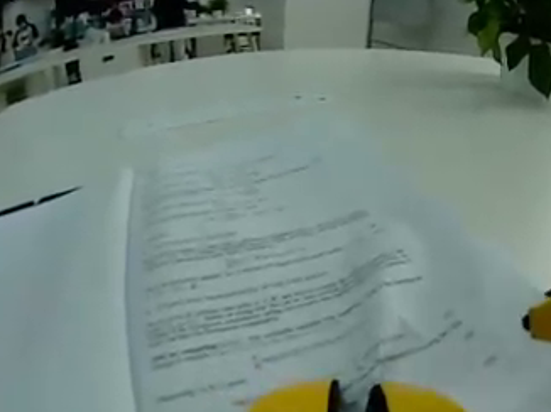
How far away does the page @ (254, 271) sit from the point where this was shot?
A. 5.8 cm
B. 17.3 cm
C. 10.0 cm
B.
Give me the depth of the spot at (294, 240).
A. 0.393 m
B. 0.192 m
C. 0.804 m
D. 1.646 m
B.
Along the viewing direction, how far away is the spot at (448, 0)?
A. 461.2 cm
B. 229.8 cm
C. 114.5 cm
B.
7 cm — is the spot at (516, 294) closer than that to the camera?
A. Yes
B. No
B.
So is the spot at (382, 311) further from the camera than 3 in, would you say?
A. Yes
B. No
A.
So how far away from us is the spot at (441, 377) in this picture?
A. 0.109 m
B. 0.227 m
A.
